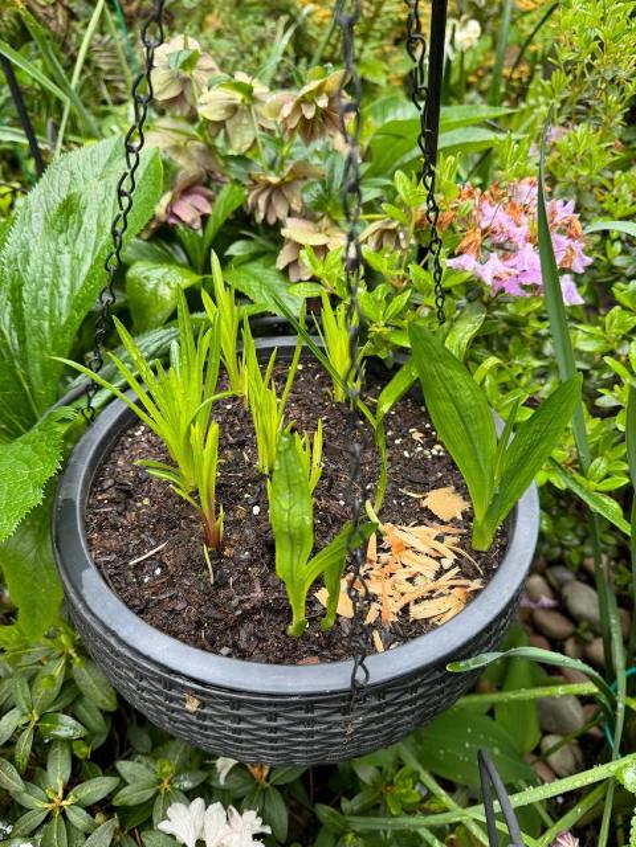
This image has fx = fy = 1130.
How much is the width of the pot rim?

about 12 in

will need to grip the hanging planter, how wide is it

about 11 in

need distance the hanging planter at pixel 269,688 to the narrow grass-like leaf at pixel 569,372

about 14 in

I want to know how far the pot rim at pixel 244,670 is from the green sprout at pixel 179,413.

about 8 in

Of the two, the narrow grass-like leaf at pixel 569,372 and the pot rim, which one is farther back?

the narrow grass-like leaf

